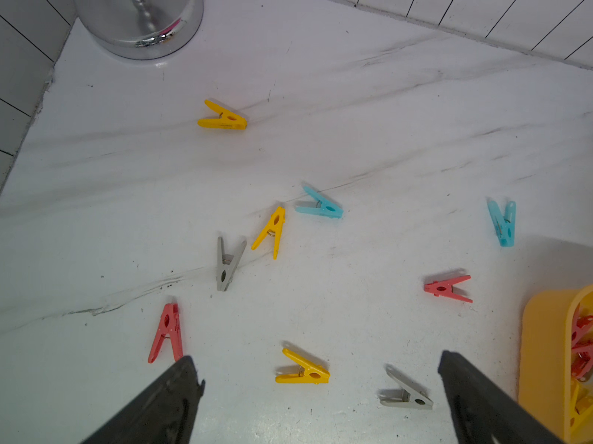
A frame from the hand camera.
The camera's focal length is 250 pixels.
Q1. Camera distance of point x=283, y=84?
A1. 32.8 cm.

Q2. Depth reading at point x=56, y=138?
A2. 30.8 cm.

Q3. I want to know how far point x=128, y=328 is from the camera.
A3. 27.4 cm.

